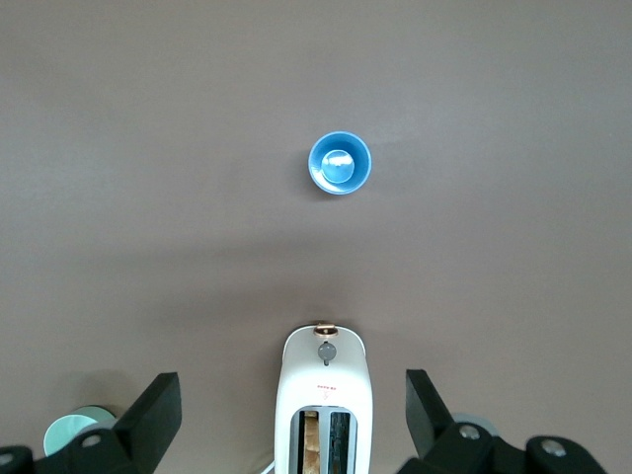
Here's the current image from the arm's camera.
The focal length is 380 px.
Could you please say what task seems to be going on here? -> The open gripper seems to be getting ready to handle something on the surface, though the exact task isn't clear.
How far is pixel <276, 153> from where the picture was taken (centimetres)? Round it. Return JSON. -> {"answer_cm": 61}
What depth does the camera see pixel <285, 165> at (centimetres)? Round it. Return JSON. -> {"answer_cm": 61}
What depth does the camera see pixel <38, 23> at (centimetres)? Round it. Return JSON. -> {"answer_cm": 59}
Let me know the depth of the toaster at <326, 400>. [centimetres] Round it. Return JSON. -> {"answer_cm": 52}
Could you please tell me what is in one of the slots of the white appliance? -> There is a brown item that looks like a slice of bread in one of its slots.
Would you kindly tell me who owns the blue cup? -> I'm sorry, but the photo can't show who owns the blue cup.
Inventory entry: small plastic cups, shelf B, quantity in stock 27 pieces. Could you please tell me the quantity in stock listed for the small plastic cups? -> The quantity in stock listed is 27 pieces.
